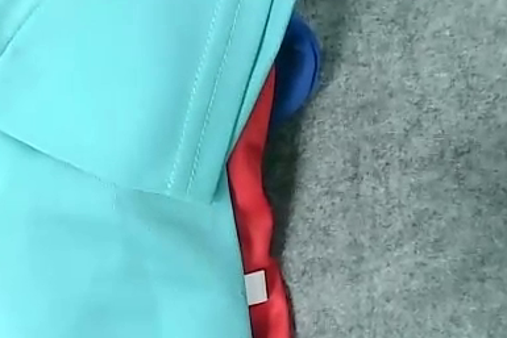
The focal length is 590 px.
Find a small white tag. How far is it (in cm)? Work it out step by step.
Position in the image: (256, 282)
Edge pixels: (254, 272), (258, 305)
Size in the image = √((258 − 254)² + (305 − 272)²) = 33 px
Actual size ≈ 1.4 cm
Distance from the camera = focal length × actual size / size in the image = 590 × 1.4 / 33 = 25.0 cm
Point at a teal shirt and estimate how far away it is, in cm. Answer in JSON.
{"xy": [98, 71], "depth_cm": 21.0}
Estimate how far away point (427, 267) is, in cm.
24.2
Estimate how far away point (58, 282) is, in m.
0.23
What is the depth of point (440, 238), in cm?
24.1
